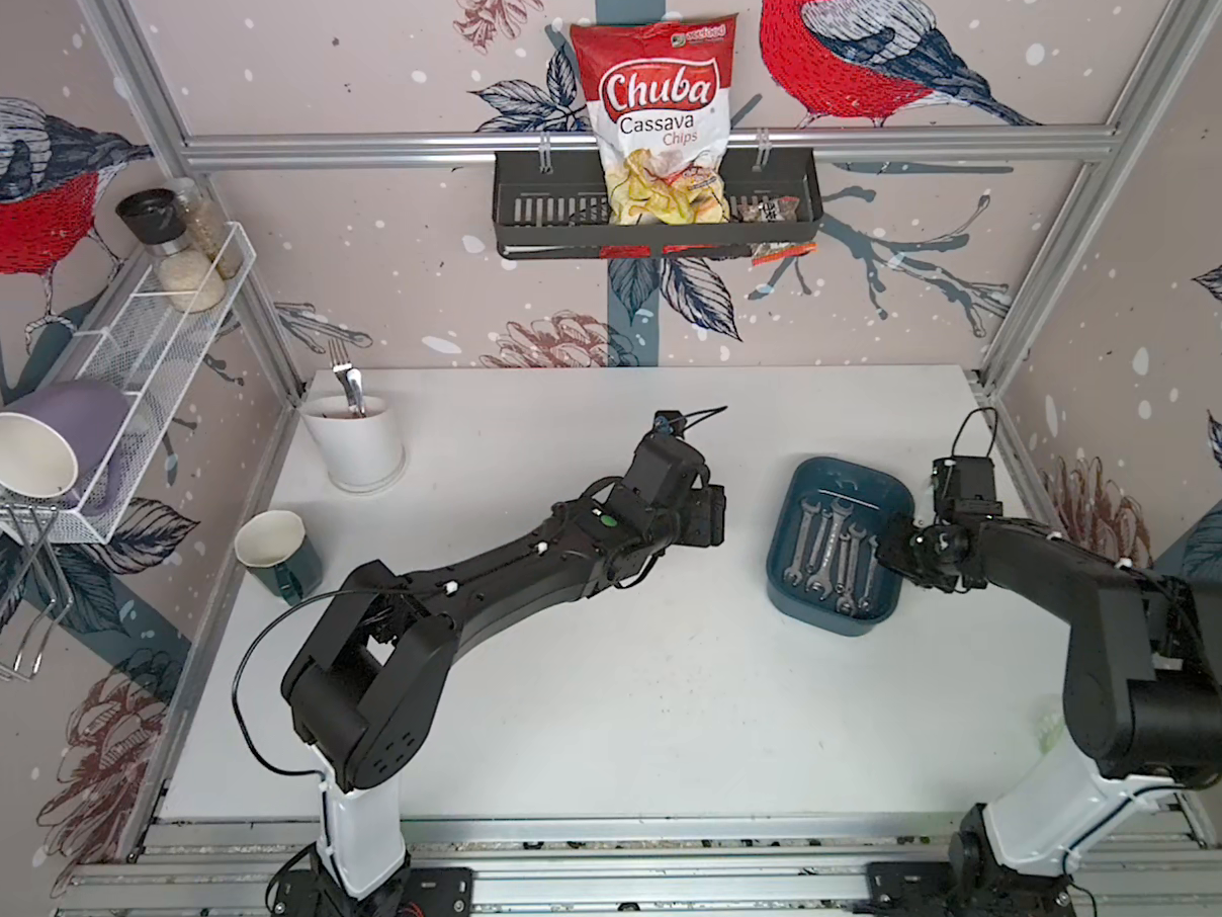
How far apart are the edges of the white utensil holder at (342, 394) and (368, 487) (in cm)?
14.2
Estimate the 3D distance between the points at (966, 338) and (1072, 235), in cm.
24.8
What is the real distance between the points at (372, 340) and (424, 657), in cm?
86.6
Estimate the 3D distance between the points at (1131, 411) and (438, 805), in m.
0.98
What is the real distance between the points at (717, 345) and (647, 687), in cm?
59.5
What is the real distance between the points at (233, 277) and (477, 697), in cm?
60.0
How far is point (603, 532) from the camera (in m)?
0.65
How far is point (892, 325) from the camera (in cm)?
122.6
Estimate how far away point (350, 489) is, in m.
1.09
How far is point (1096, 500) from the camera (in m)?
1.03
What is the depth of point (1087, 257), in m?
1.04
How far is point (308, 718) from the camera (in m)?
0.49
